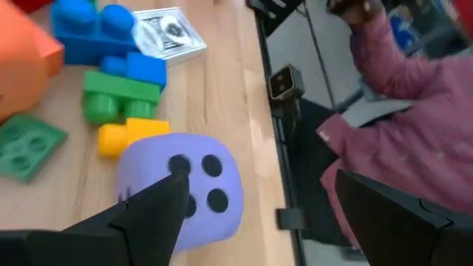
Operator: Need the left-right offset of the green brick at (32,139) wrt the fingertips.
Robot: Left by 6 inches
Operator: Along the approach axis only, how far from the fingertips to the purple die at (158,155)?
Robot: 2 inches
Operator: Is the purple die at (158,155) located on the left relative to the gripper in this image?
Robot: Yes
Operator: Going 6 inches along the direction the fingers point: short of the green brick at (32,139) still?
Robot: No
